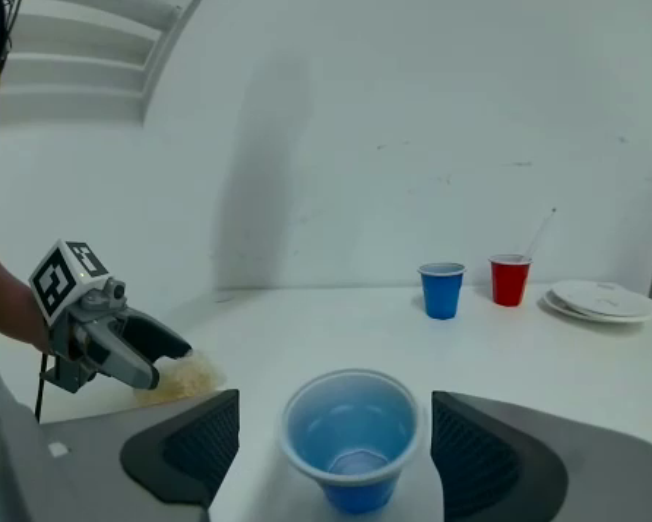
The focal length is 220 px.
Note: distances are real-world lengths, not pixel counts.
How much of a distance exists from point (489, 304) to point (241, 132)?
0.742 meters

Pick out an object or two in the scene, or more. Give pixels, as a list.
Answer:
- small blue plastic cup (351,439)

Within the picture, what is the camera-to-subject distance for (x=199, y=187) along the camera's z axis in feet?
2.348

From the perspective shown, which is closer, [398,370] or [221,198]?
[398,370]

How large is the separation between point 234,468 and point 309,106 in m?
0.660

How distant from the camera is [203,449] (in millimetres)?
51

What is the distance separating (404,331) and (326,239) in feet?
1.048

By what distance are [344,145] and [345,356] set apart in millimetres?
446

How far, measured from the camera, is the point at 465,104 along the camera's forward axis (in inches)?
14.15

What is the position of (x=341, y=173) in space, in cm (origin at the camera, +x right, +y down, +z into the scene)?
(3.5, -20.4, 50.3)

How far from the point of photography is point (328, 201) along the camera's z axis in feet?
1.739

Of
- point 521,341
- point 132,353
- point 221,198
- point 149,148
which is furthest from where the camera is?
point 149,148

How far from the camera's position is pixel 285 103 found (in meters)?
0.520

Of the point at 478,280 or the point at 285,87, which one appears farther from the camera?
the point at 285,87

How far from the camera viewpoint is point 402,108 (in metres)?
0.414

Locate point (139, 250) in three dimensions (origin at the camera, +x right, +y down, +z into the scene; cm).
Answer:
(-83.3, -6.5, 83.2)

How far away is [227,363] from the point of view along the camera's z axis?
28.8 centimetres

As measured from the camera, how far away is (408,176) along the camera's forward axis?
1.450 feet
